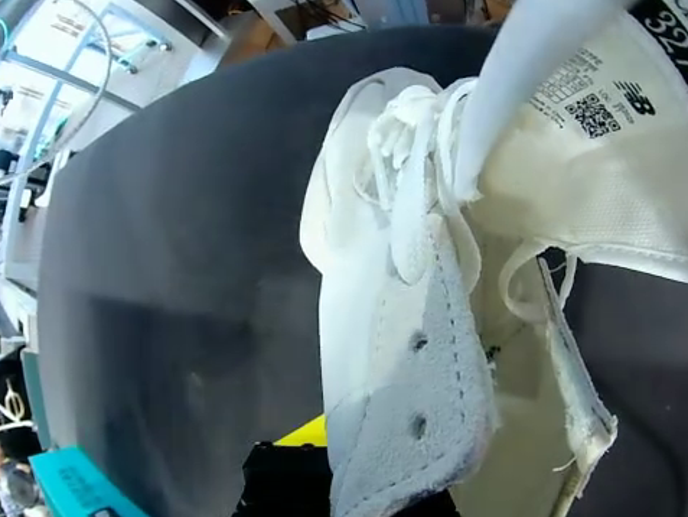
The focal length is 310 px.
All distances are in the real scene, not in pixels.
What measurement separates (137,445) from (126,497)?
0.17 m

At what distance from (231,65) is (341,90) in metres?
0.17

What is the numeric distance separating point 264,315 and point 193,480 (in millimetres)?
226

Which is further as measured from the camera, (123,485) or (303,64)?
(123,485)

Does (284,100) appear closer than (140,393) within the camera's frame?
Yes

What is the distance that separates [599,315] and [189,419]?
1.233 ft

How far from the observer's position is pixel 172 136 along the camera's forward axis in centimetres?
31.9

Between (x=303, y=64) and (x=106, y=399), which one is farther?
(x=106, y=399)

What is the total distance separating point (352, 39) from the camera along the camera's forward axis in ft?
0.82

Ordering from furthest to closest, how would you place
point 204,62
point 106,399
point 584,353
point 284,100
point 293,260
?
point 204,62 → point 106,399 → point 284,100 → point 293,260 → point 584,353

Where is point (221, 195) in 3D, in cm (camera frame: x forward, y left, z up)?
(27.1, 11.6, 6.2)

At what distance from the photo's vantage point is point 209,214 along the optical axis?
27.3 centimetres

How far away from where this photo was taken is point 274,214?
0.25 meters

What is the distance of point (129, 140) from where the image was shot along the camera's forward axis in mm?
367

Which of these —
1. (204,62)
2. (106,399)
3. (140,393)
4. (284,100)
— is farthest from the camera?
(204,62)

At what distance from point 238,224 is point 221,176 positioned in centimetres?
5.9

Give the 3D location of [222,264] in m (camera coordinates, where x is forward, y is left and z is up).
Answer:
(0.259, 0.108, -0.004)

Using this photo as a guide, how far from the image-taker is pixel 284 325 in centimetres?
23.0

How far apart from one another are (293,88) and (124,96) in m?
2.77

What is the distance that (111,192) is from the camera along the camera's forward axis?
14.28 inches

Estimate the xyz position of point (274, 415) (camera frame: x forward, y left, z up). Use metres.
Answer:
(0.223, 0.058, -0.127)

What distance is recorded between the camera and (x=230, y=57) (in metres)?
1.38

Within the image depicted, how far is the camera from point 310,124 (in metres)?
0.25
